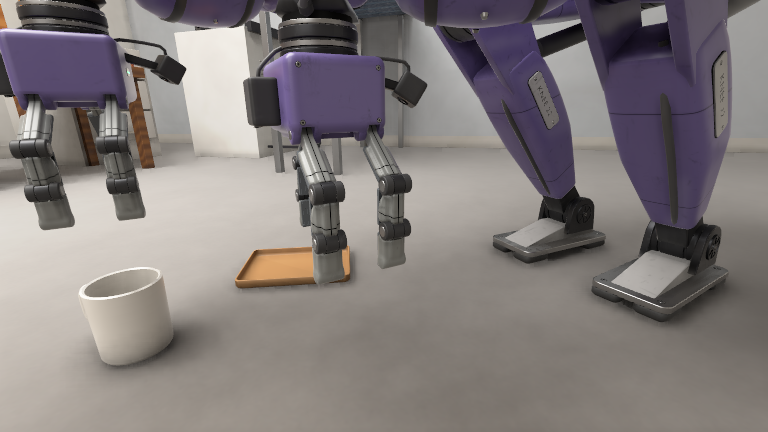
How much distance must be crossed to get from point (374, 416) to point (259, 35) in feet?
6.935

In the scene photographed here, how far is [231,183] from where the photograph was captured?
1347 millimetres

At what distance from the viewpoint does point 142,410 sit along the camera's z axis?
13.04 inches

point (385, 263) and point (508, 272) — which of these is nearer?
point (385, 263)

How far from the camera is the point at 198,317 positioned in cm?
47.9

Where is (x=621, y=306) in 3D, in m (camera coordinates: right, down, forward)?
(0.328, 0.125, 0.488)

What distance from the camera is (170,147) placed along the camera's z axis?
270.8 centimetres

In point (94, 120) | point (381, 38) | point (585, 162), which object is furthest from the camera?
point (381, 38)

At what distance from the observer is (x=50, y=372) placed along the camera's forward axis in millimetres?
382

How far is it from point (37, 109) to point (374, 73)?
291mm

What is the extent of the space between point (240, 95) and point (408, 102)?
6.244 ft

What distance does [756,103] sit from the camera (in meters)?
1.863

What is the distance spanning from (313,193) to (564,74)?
2.305 metres

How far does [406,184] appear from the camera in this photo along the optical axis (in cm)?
26.3

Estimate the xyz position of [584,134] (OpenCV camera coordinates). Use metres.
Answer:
(1.212, -0.493, 2.139)

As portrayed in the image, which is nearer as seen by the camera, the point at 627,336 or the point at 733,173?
the point at 627,336

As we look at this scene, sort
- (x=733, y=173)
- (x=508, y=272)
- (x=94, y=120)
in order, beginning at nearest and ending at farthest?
(x=94, y=120), (x=508, y=272), (x=733, y=173)

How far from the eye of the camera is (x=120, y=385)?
36.2 centimetres

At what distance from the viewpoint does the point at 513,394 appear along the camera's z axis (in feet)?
1.124

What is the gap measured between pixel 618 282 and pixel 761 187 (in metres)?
1.120

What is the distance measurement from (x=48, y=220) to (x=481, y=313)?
47.1cm

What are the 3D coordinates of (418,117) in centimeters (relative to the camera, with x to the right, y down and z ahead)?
(23.4, -66.9, 240.3)

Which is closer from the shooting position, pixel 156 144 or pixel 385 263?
pixel 385 263
